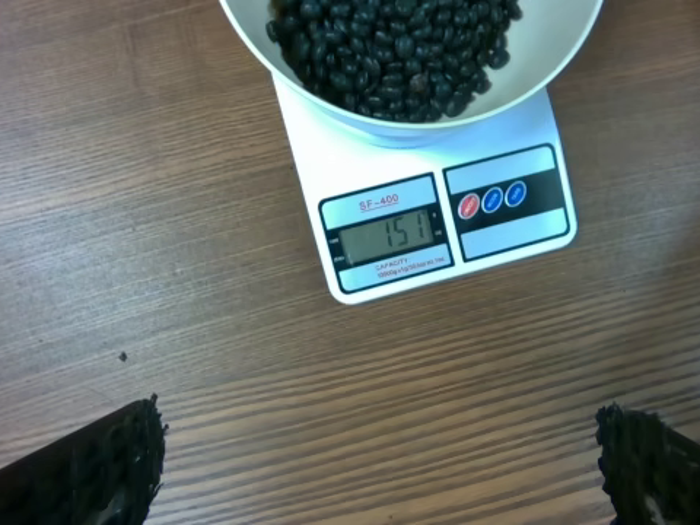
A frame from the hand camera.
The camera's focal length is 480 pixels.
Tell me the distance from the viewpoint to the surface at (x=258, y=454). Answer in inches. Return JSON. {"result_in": 11.3}
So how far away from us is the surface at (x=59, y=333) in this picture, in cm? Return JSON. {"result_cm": 28.9}
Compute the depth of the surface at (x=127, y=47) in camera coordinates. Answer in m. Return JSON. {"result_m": 0.292}
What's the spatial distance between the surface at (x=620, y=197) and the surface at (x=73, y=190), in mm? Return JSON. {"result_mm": 333}
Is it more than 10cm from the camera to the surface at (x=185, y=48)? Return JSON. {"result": true}
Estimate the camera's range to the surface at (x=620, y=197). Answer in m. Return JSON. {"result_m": 0.287}
